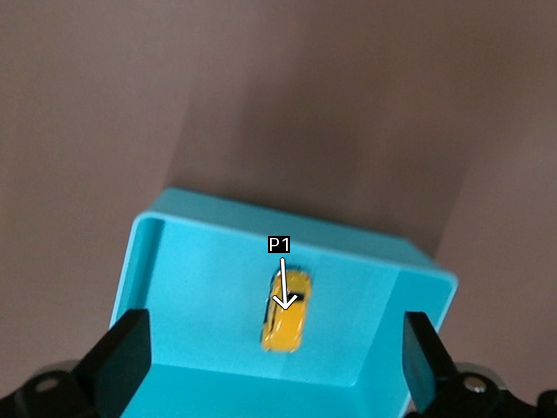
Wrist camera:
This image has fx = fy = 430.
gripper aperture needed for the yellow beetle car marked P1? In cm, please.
Approximately 5 centimetres.
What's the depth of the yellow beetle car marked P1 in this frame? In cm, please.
Approximately 47 centimetres.
